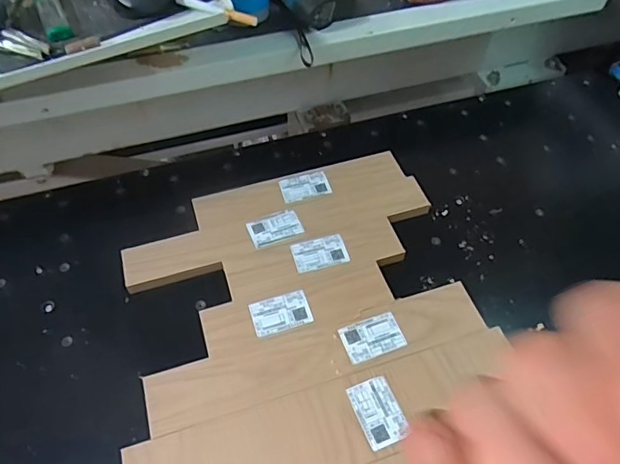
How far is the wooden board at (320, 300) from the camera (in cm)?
53.8
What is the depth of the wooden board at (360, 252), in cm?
57.4
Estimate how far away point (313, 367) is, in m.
0.495
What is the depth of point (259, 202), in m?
0.589
